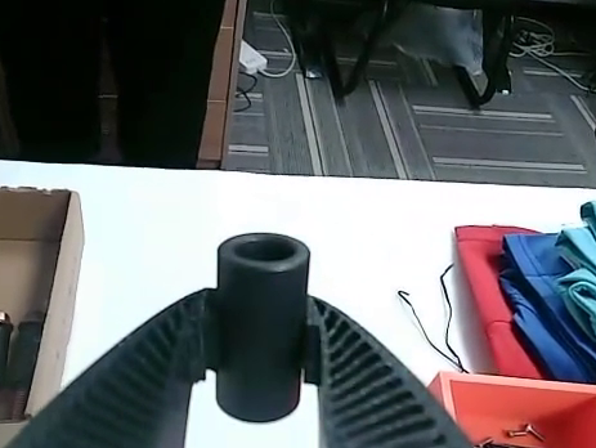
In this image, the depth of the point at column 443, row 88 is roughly 174 cm.
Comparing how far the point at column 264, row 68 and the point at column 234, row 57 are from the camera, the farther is the point at column 264, row 68.
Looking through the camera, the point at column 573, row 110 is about 177 cm away.
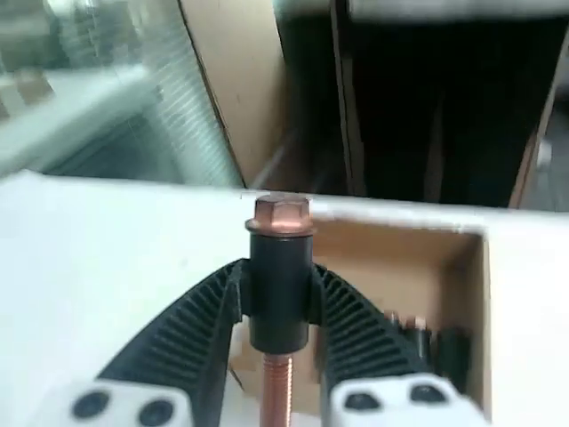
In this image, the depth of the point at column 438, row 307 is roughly 32 cm.
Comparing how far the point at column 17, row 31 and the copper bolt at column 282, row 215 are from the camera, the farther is the point at column 17, row 31.
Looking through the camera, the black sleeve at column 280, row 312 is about 13 cm away.
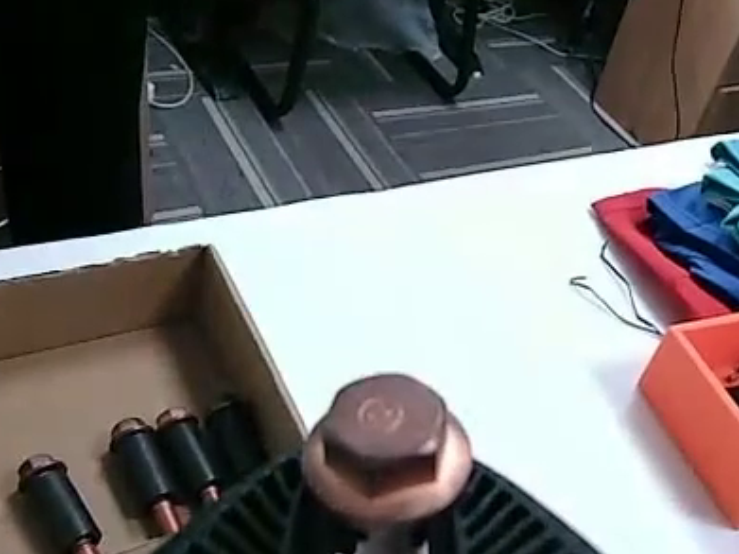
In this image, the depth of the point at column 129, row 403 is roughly 43 cm.
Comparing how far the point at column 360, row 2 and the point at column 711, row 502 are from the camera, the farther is the point at column 360, row 2.
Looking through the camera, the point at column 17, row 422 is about 41 cm away.
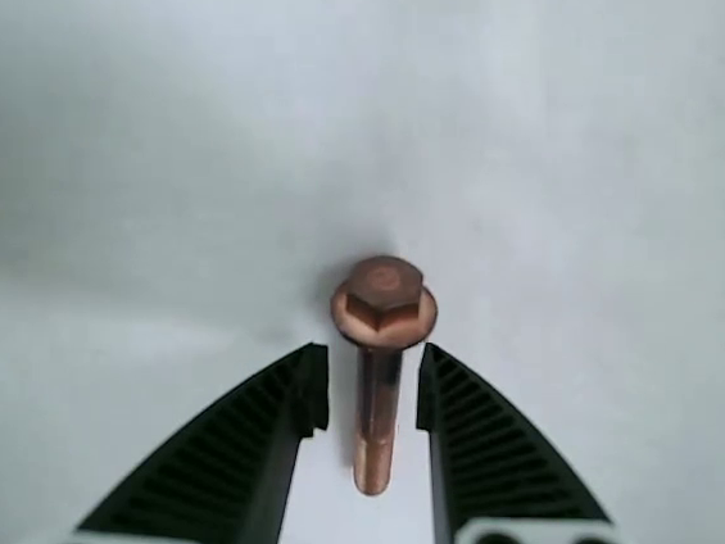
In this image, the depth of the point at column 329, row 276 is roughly 15 cm.
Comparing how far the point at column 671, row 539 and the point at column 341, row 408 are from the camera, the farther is the point at column 671, row 539.
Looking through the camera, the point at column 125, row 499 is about 9 cm away.
